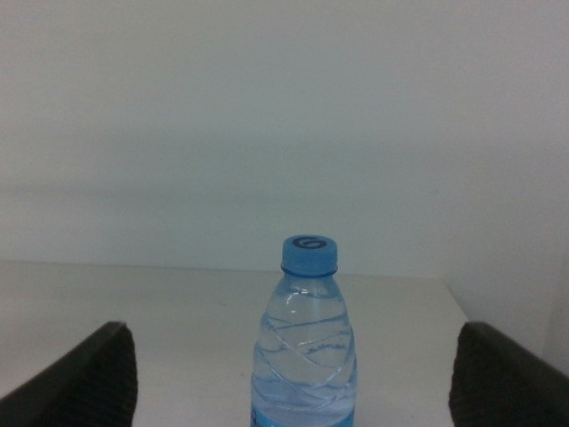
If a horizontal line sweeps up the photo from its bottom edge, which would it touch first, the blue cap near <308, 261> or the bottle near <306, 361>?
the bottle

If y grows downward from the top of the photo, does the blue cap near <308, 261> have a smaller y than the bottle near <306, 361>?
yes

